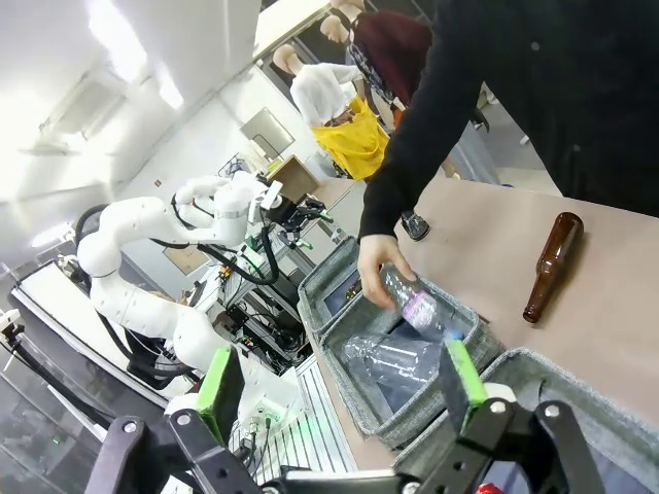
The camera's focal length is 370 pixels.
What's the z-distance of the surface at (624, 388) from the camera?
12.2 in

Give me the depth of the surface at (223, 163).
215.1 in

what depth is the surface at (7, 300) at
107.7 in

